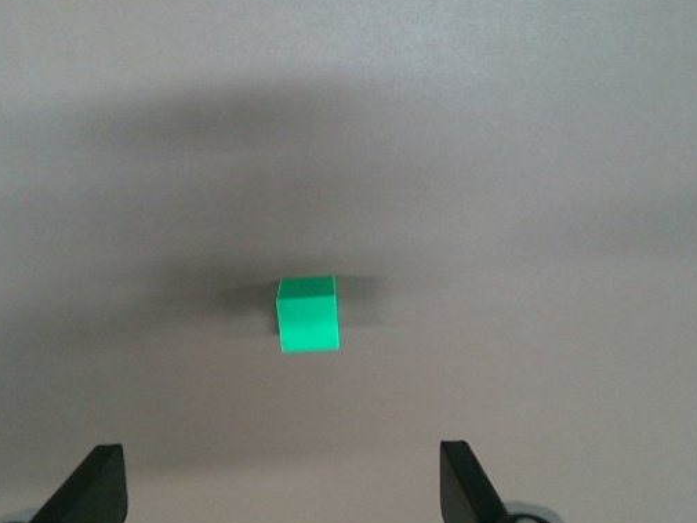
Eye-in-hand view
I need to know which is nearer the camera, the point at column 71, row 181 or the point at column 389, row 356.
The point at column 71, row 181
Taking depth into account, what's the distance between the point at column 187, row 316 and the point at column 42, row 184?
12.3 cm
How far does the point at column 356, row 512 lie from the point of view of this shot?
41.5 cm
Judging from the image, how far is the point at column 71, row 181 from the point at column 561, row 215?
30.5 cm
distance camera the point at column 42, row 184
31.9 cm
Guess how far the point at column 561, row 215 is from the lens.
34.0 cm
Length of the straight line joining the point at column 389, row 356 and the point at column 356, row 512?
13.9 cm
